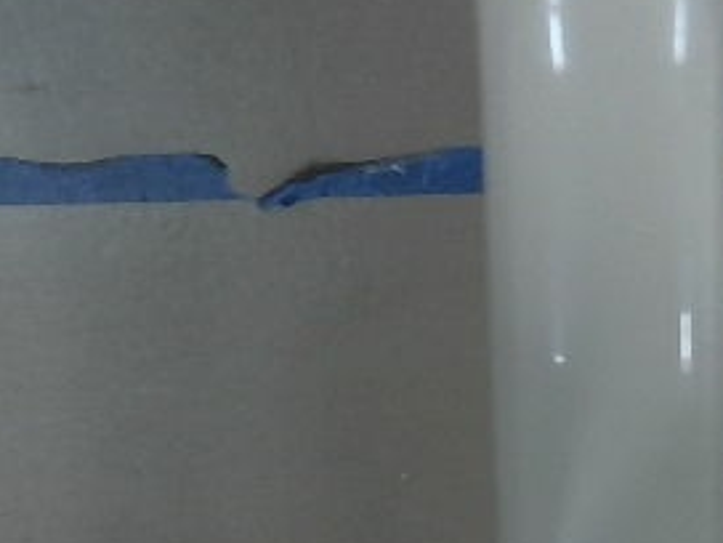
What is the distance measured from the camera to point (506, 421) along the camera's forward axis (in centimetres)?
12.8

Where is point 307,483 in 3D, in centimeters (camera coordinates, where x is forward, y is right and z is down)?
(27.6, -1.2, 4.7)

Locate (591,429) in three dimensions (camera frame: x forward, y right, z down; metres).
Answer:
(0.123, 0.023, 0.016)

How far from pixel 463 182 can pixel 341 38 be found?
35 millimetres

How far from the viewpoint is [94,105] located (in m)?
0.227

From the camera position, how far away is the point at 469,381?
256 millimetres

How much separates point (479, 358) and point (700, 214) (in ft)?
0.441

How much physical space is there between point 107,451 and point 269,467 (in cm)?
3.5

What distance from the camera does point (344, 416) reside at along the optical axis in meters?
0.264

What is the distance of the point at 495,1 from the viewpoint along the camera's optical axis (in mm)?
119

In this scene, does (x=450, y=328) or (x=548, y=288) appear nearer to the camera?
(x=548, y=288)

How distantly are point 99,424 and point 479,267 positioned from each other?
90 millimetres

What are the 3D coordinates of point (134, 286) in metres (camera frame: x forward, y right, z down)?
(0.249, -0.044, 0.003)

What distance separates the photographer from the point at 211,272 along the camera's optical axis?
0.245 meters

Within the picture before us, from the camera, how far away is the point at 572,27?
4.50 inches

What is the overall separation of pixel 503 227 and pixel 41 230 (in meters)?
0.140

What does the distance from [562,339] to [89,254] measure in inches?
5.64

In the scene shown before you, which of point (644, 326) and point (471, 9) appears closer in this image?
point (644, 326)

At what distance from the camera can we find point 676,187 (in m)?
0.118

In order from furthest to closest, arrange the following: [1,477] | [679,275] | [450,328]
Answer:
[1,477] > [450,328] > [679,275]

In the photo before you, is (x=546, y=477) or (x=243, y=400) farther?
(x=243, y=400)

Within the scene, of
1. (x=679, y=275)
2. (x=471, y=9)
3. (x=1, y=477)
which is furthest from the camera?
(x=1, y=477)

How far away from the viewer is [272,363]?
0.844 feet
